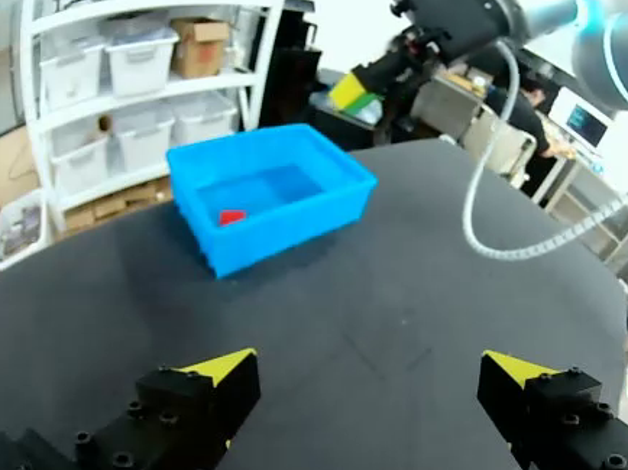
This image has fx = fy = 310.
Input: Find the distance between the surface at [436, 203] and the camera. Use centimetres.
Output: 51.9 cm.
Input: distance from camera to the green cube seen at [359, 96], in centimetres?
Output: 24.4 cm.
Input: Measure the green cube seen at [359, 96] to the box seen at [272, 194], straight line. Use centimetres.
Output: 22.2 cm.
Input: Compare the depth of the box seen at [272, 194] and the surface at [408, 90]. Which is farther?
Output: The surface at [408, 90].
